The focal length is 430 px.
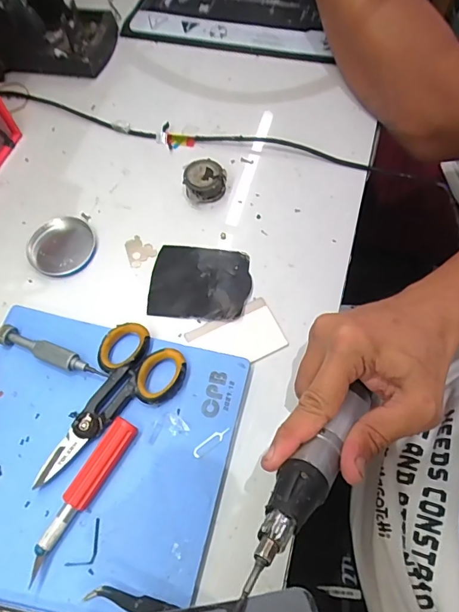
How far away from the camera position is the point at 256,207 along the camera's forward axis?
43.8 centimetres

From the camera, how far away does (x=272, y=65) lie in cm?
55.4

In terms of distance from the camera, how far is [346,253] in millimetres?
410

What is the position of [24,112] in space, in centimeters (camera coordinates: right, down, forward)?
(-24.8, -23.3, 52.2)

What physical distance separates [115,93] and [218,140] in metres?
0.154

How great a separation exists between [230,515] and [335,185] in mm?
323

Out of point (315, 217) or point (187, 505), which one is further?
point (315, 217)

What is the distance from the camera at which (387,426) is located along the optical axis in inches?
10.60

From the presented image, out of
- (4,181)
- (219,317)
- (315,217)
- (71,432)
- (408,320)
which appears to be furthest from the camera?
(4,181)

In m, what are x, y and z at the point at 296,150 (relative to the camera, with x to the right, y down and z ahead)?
(0.072, -0.167, 0.464)

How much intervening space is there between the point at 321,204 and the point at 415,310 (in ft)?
0.583

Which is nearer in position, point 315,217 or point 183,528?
point 183,528

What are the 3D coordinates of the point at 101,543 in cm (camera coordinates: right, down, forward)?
(-9.1, 16.9, 30.8)

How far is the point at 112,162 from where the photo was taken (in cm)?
47.7

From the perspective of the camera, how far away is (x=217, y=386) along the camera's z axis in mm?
350

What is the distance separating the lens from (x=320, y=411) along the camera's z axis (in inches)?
10.53

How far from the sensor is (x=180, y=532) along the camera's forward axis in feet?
1.014

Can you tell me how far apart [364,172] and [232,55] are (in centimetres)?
25.3

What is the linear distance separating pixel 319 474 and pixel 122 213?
31.8 centimetres

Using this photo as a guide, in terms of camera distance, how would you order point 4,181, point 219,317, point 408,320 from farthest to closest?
point 4,181 > point 219,317 > point 408,320

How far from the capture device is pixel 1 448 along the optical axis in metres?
0.341

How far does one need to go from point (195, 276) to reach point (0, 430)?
0.206 meters
